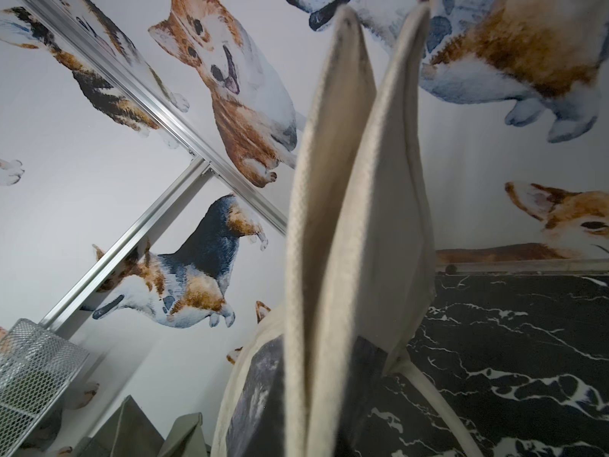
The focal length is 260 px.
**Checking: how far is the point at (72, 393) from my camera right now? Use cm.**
roughly 46.2 cm

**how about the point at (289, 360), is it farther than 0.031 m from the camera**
yes

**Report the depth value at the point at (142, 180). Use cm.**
roughly 56.2 cm

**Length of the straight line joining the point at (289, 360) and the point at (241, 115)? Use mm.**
roughly 466 mm

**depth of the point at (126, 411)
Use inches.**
roughly 11.7 in

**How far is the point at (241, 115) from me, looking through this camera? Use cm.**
roughly 45.8 cm

